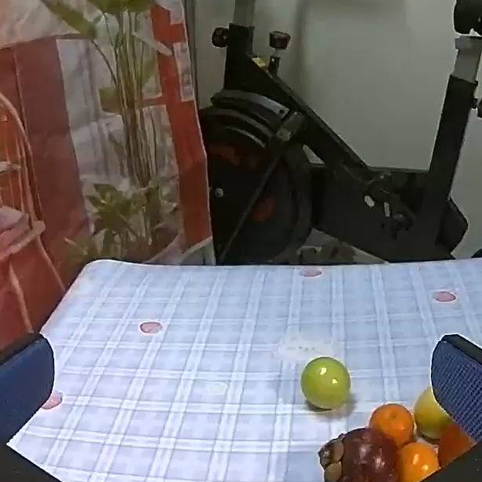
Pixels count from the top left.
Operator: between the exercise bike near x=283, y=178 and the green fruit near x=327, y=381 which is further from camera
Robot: That's the exercise bike.
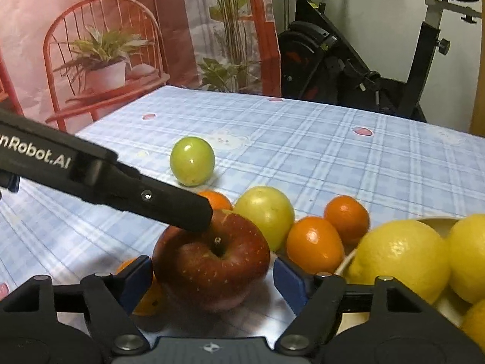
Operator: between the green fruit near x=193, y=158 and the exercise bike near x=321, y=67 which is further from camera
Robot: That's the exercise bike.
